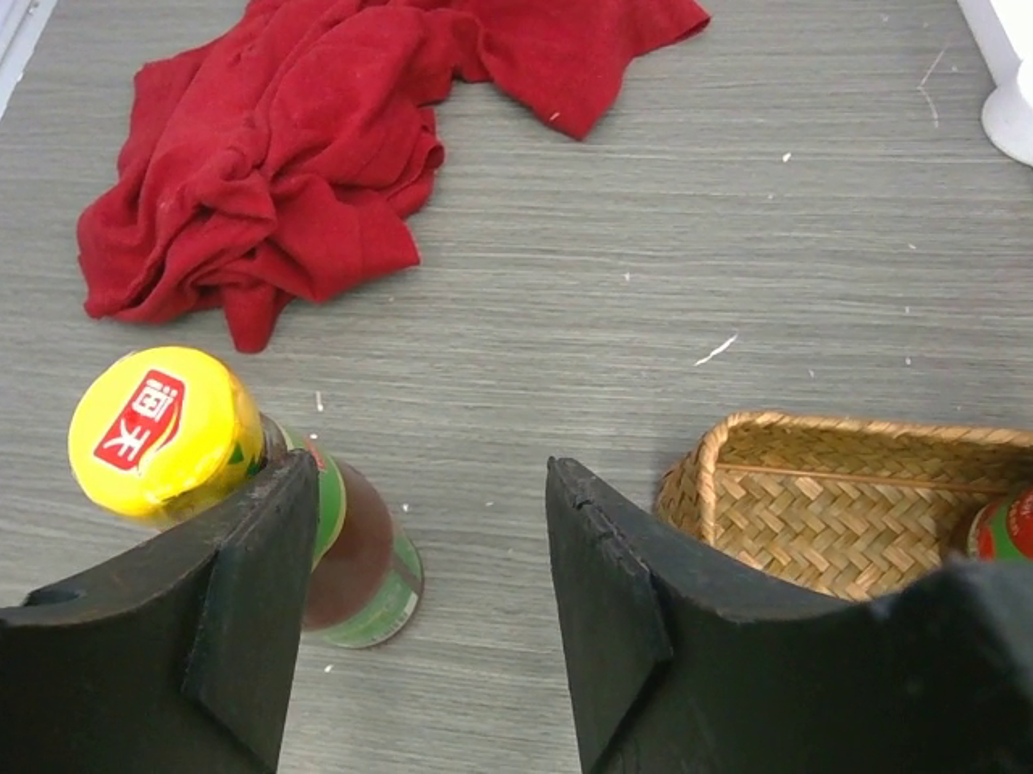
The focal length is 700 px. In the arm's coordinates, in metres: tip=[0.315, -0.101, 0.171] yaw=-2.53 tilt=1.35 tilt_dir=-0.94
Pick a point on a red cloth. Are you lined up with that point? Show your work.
Red cloth: pixel (281, 153)
Where the gripper would land if it went straight down: (459, 606)
Error right in the image: about -0.077 m
Error up in the image: about 0.191 m
Image right, in the arm's axes = (cos(yaw), sin(yaw)) = (cos(-2.53), sin(-2.53)) = (-0.819, -0.574)
Image up, in the arm's axes = (-sin(yaw), cos(yaw)) = (0.574, -0.819)
Move = error right * image right + error up * image up = -0.077 * (-0.819, -0.574) + 0.191 * (0.574, -0.819) = (0.173, -0.112) m
New position = tip + move = (0.315, -0.101) + (0.173, -0.112) = (0.488, -0.213) m
Distance to move = sqrt(0.173^2 + (-0.112)^2) = 0.206 m
Lined up (within 0.02 m)? 0.206 >= 0.02, so no
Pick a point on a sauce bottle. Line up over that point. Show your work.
Sauce bottle: pixel (176, 439)
Where the gripper would land if it went straight down: (459, 606)
Error right in the image: about -0.041 m
Error up in the image: about -0.005 m, ignoring height (the point only appears above the landing spot because of the viewpoint)
Image right, in the arm's axes = (cos(yaw), sin(yaw)) = (cos(-2.53), sin(-2.53)) = (-0.819, -0.574)
Image up, in the arm's axes = (-sin(yaw), cos(yaw)) = (0.574, -0.819)
Move = error right * image right + error up * image up = -0.041 * (-0.819, -0.574) + (-0.005) * (0.574, -0.819) = (0.031, 0.028) m
New position = tip + move = (0.315, -0.101) + (0.031, 0.028) = (0.346, -0.073) m
Distance to move = sqrt(0.031^2 + 0.028^2) = 0.042 m
Already lined up (within 0.02 m)? 0.042 >= 0.02, so no
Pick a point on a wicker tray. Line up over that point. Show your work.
Wicker tray: pixel (827, 499)
Where the gripper would land if it went straight down: (459, 606)
Error right in the image: about 0.153 m
Error up in the image: about 0.038 m
Image right, in the arm's axes = (cos(yaw), sin(yaw)) = (cos(-2.53), sin(-2.53)) = (-0.819, -0.574)
Image up, in the arm's axes = (-sin(yaw), cos(yaw)) = (0.574, -0.819)
Move = error right * image right + error up * image up = 0.153 * (-0.819, -0.574) + 0.038 * (0.574, -0.819) = (-0.103, -0.119) m
New position = tip + move = (0.315, -0.101) + (-0.103, -0.119) = (0.212, -0.220) m
Distance to move = sqrt((-0.103)^2 + (-0.119)^2) = 0.157 m
Already lined up (within 0.02 m)? 0.157 >= 0.02, so no
